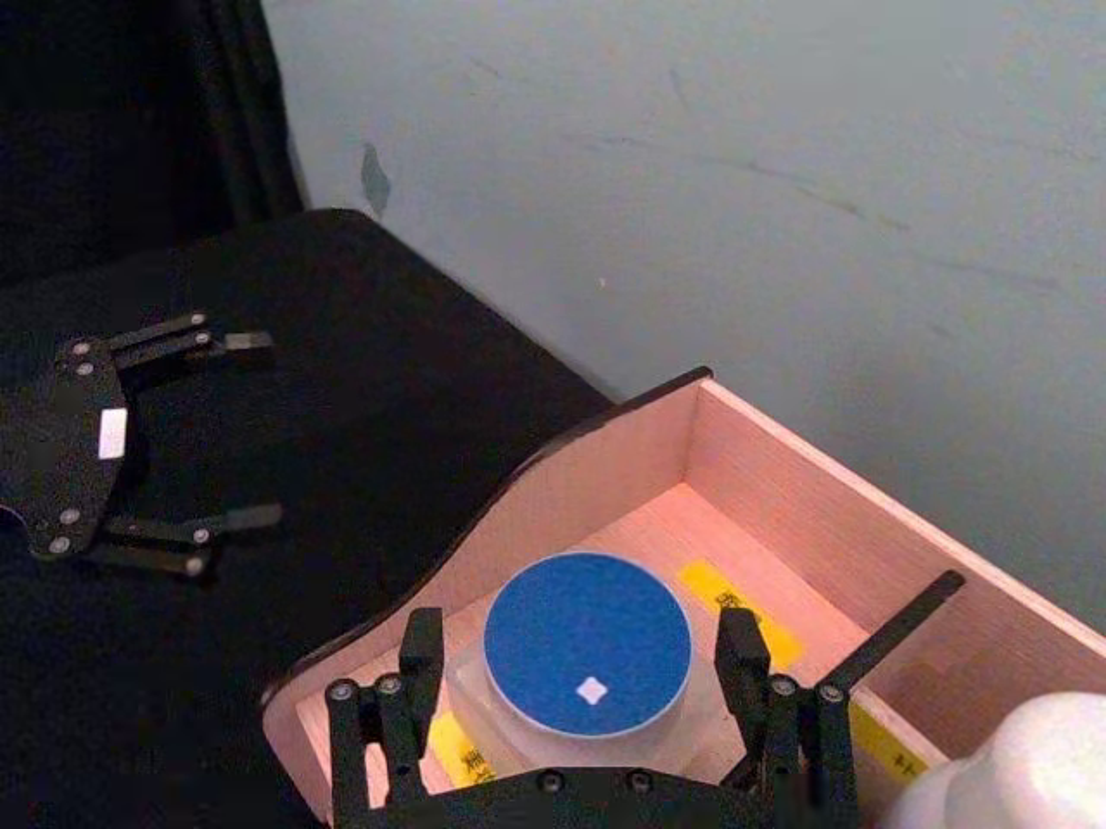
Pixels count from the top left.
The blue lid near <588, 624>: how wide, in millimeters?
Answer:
52 mm
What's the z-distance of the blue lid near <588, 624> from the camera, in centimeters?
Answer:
17.0 cm
